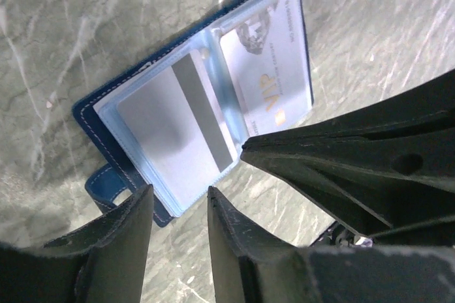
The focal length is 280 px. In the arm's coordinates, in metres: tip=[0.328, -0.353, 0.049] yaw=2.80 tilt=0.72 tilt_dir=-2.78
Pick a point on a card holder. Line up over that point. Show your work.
Card holder: at (217, 91)
Going straight down, the gripper lands at: (158, 172)
Gap right in the picture: about 0.041 m
Gap up in the picture: about 0.044 m
Picture right, in the arm's axes = (cos(yaw), sin(yaw)) = (cos(2.80), sin(2.80)) = (-0.942, 0.335)
Picture up, in the arm's axes = (-sin(yaw), cos(yaw)) = (-0.335, -0.942)
Move = gap right * picture right + gap up * picture up = 0.041 * (-0.942, 0.335) + 0.044 * (-0.335, -0.942) = (-0.053, -0.028) m
Target = tip + move = (0.328, -0.353) + (-0.053, -0.028) = (0.275, -0.381) m
Distance to move = sqrt((-0.053)^2 + (-0.028)^2) = 0.060 m
Already lined up (within 0.02 m)? 0.060 >= 0.02, so no
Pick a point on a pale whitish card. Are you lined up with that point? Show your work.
Pale whitish card: at (264, 45)
Going straight down, the gripper lands at: (158, 172)
Gap right in the picture: about 0.070 m
Gap up in the picture: about 0.069 m
Picture right, in the arm's axes = (cos(yaw), sin(yaw)) = (cos(2.80), sin(2.80)) = (-0.942, 0.335)
Picture up, in the arm's axes = (-sin(yaw), cos(yaw)) = (-0.335, -0.942)
Move = gap right * picture right + gap up * picture up = 0.070 * (-0.942, 0.335) + 0.069 * (-0.335, -0.942) = (-0.089, -0.042) m
Target = tip + move = (0.328, -0.353) + (-0.089, -0.042) = (0.239, -0.395) m
Distance to move = sqrt((-0.089)^2 + (-0.042)^2) = 0.098 m
Lined up (within 0.02 m)? 0.098 >= 0.02, so no
